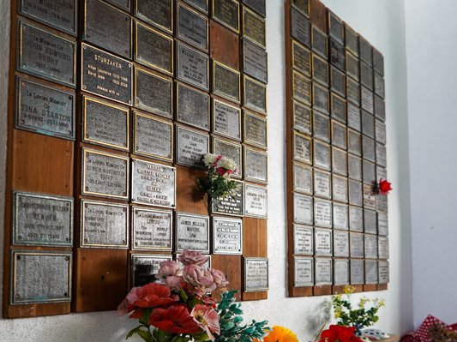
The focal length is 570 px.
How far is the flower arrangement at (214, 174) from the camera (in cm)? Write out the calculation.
Opposite edges: (212, 153), (212, 200)
True span ≈ 15.3 cm
Span in the image = 200 - 153 = 47 px
Depth = focal length · true span / span in the image = 570 · 15.3 / 47 = 185.6 cm
